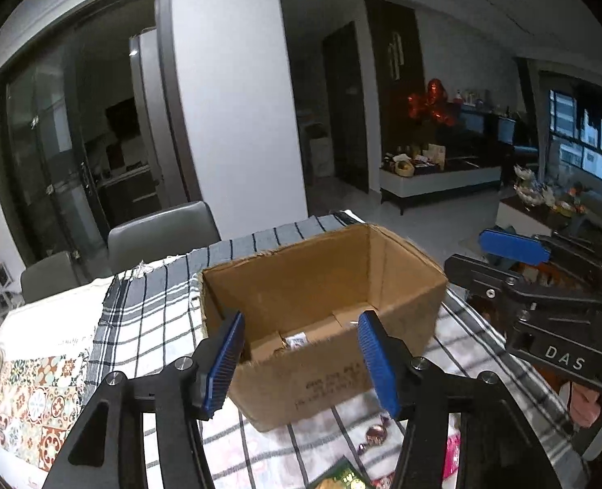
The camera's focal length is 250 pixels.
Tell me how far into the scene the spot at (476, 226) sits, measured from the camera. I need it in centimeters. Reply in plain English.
The depth is 197.5 centimeters.
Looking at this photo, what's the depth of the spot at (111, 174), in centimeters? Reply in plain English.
It's about 276.3 centimeters away.
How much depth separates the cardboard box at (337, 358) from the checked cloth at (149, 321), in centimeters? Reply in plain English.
Something like 22.0 centimeters.
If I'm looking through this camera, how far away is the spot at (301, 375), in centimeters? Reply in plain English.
About 18.7 centimeters from the camera.
